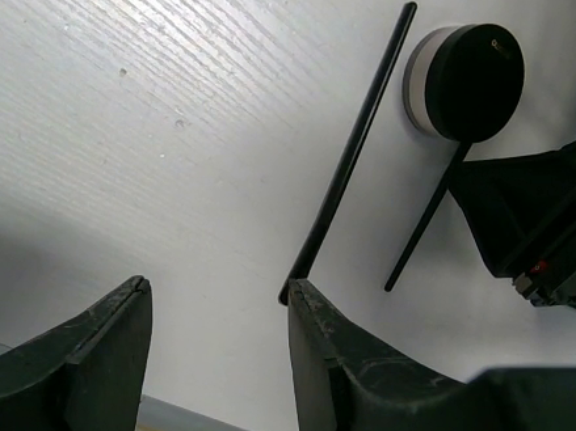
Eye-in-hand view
Please tell me the depth of the surface at (x=349, y=51) as seen from the camera.

about 27.4 cm

Quick one: the surface at (x=84, y=360) or the surface at (x=408, y=81), which is farther out from the camera?

the surface at (x=408, y=81)

What is the distance between the camera and the surface at (x=450, y=277)?

about 35.5 cm

which one closer to camera, the surface at (x=28, y=301) or the surface at (x=192, y=396)?

the surface at (x=28, y=301)

